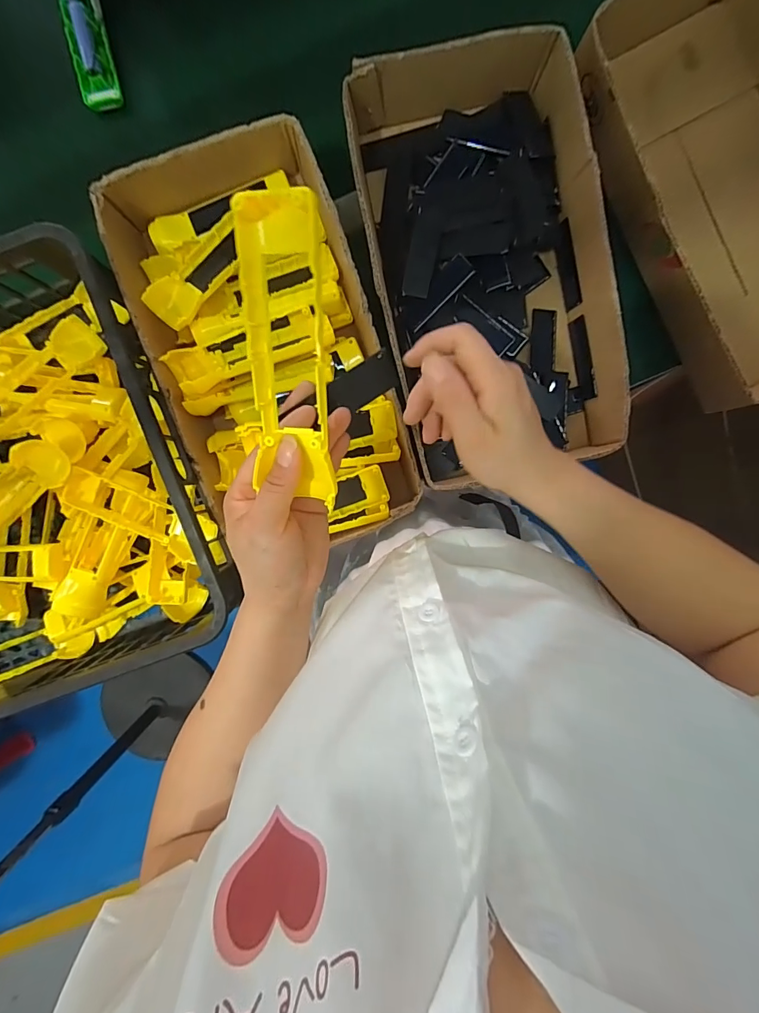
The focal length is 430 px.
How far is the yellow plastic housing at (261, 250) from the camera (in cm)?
24.0
